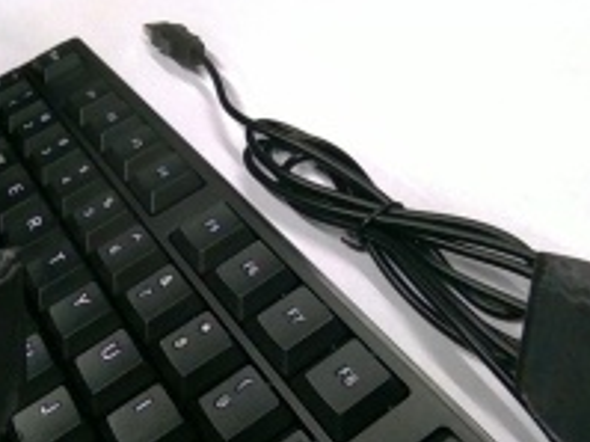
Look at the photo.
In camera coordinates, the surface at (241, 253) has a depth of 17 centimeters.
The camera's distance to the USB plug at (173, 37) comes out to 27 centimeters.
The scene depth at the keys at (128, 265) is 17 centimeters.
